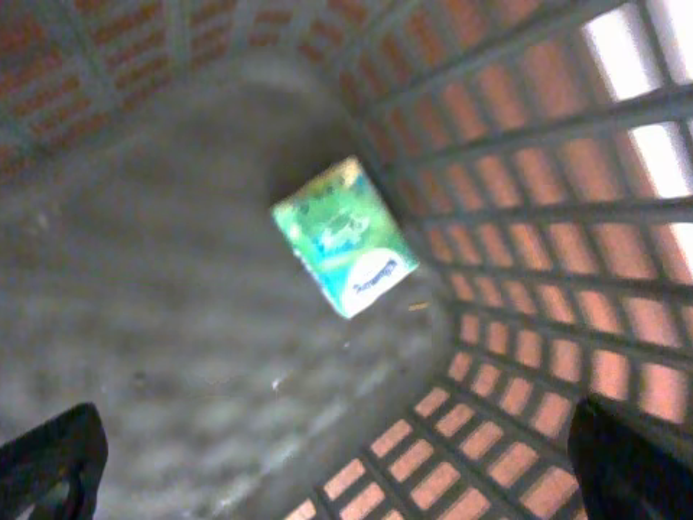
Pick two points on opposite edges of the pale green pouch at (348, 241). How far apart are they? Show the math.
Actual size ≈ 7.6 cm
Endpoints: (310, 181), (381, 293)
Size in pixels = √((381 - 310)² + (293 - 181)²) = 133 px
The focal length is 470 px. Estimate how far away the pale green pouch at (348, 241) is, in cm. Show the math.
Depth = focal length · actual size / size in pixels = 470 · 7.6 / 133 = 26.9 cm
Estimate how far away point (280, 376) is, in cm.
28.4
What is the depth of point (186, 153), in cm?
25.2
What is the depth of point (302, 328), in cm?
28.6
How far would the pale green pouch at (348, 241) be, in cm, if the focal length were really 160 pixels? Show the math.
Depth = focal length · actual size / size in pixels = 160 · 7.6 / 133 = 9.1 cm
